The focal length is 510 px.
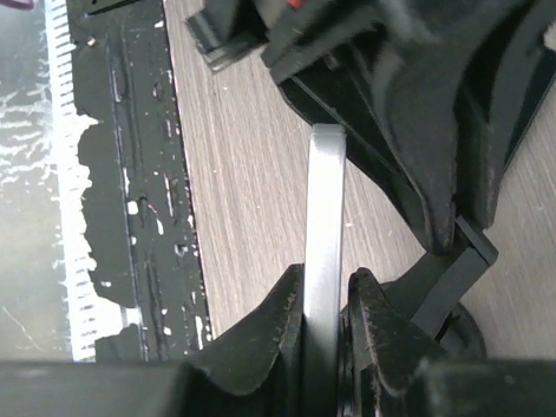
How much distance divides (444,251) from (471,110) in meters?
0.06

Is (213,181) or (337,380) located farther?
(213,181)

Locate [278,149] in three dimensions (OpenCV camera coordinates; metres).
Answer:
(0.001, -0.050, 0.435)

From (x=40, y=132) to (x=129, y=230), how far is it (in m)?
0.15

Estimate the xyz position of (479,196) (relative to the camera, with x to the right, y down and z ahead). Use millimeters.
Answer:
(61, -4, 149)

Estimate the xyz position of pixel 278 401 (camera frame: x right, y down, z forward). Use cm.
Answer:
(0.0, 2.7, 7.1)

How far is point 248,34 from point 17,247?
43.6 cm

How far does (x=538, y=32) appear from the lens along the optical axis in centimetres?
10.4

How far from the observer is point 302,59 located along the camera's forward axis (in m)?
0.12

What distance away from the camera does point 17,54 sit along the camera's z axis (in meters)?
0.56

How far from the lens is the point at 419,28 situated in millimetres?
68

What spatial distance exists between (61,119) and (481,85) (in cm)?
47.6

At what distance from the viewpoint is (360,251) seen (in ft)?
1.29

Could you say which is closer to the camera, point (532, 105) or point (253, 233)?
point (532, 105)

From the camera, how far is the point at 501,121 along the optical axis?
0.411 feet

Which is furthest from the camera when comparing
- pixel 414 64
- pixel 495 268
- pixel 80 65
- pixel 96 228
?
pixel 80 65

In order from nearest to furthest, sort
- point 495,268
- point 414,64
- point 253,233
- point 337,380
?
point 414,64 → point 337,380 → point 495,268 → point 253,233

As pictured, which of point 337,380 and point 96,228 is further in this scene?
point 96,228

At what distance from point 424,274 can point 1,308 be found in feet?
1.47

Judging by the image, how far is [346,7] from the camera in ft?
0.26

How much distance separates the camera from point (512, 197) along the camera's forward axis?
0.36 m

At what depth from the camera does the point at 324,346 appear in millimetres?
103

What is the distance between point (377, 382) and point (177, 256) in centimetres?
38.9
